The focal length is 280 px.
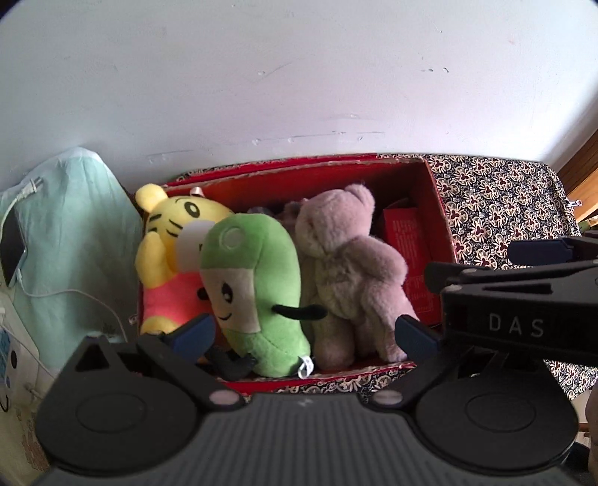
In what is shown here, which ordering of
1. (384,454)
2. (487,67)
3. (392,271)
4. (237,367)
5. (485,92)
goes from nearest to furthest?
(384,454), (237,367), (392,271), (487,67), (485,92)

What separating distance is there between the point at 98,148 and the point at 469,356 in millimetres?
513

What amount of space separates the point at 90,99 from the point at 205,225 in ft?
0.872

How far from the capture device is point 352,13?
0.209m

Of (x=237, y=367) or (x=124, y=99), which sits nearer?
(x=237, y=367)

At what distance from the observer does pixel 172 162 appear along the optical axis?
0.413 metres

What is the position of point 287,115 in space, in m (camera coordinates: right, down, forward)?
(-0.027, -0.188, 0.358)

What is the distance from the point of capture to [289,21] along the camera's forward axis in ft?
0.714

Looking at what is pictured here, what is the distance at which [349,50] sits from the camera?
0.258 metres

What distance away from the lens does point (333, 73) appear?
29.2 centimetres

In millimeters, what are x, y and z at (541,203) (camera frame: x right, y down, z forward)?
(473, -95, 411)

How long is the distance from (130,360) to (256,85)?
1.084ft

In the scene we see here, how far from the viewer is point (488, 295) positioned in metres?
0.079

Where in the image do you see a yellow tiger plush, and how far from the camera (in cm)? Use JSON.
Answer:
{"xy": [168, 239], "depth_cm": 22.7}

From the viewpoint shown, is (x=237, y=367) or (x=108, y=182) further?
(x=108, y=182)

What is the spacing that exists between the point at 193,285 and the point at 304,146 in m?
0.292

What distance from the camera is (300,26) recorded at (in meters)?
0.225

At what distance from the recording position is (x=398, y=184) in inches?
11.69
